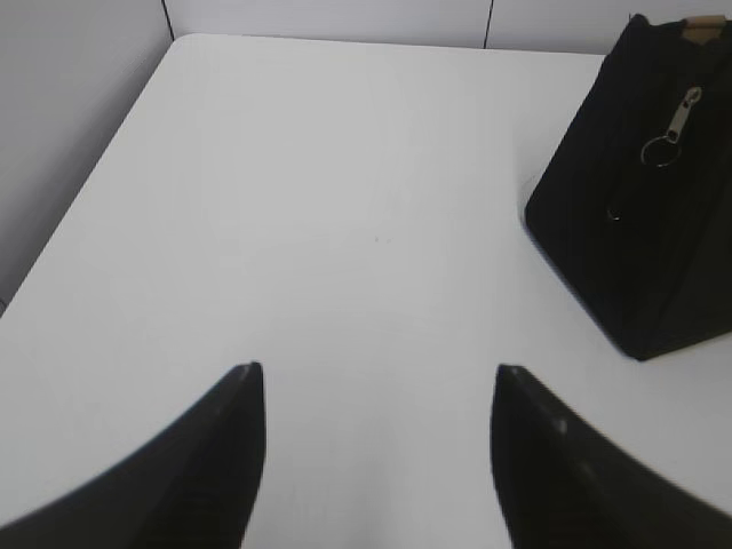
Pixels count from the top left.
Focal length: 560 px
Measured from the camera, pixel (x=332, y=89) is 0.63 m away.
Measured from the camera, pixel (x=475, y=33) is 0.72 m away.
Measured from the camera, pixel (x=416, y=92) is 0.63 m away.
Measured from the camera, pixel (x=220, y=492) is 0.09 m away.
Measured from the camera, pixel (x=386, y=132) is 0.57 m away.
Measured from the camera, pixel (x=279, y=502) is 0.32 m away.
